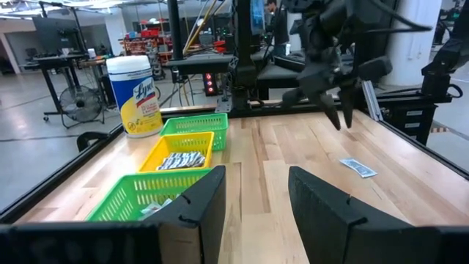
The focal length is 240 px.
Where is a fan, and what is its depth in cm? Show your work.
Position in the image: (80, 101)
Edges: (62, 108), (99, 100)
Size in the image = √((99 − 62)² + (108 − 100)²) = 38 px
Actual size ≈ 53.1 cm
Distance from the camera = focal length × actual size ÷ size in the image = 240 × 53.1 ÷ 38 = 335.4 cm
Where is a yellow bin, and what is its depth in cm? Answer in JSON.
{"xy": [194, 141], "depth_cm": 56.5}
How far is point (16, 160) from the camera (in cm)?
253.6
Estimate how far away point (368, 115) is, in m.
0.734
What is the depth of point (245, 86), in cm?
74.4
